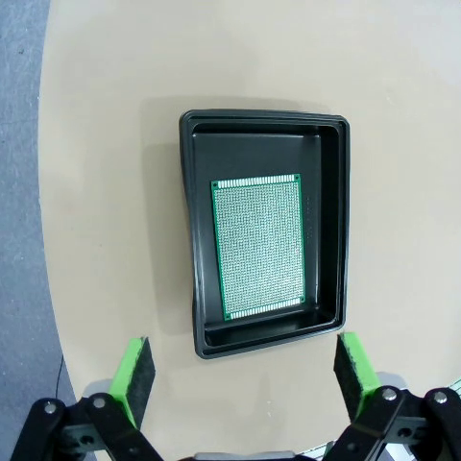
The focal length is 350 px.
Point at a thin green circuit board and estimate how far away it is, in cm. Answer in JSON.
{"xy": [257, 210], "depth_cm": 28.8}
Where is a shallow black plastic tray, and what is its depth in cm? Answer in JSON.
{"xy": [226, 143], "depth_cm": 27.0}
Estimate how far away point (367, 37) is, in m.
0.30
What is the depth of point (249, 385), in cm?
31.8
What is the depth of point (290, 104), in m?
0.28
